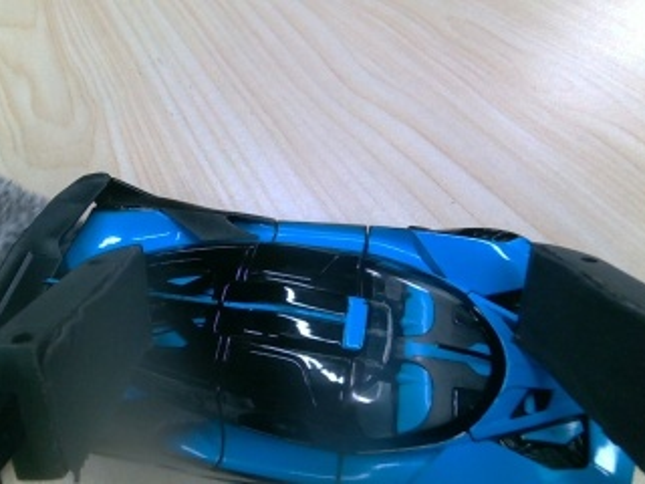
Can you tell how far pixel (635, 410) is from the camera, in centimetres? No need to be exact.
7 centimeters
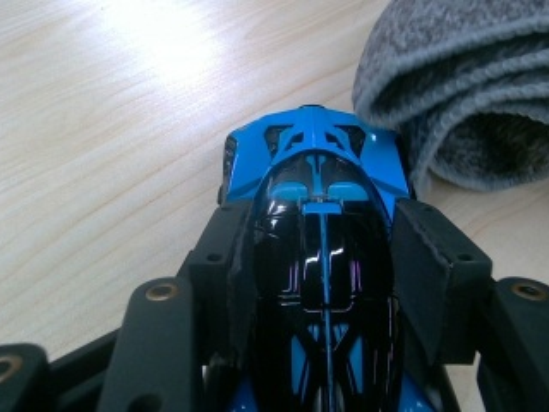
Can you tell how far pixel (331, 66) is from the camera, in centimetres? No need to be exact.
19 centimeters
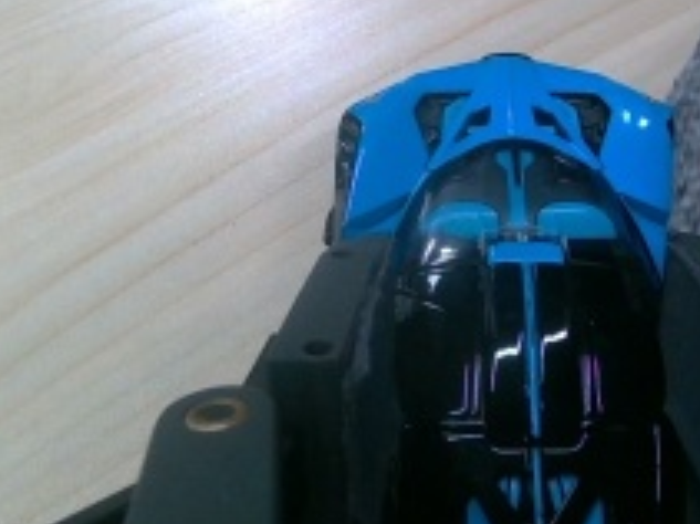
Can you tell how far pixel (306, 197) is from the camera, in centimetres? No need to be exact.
16 centimeters
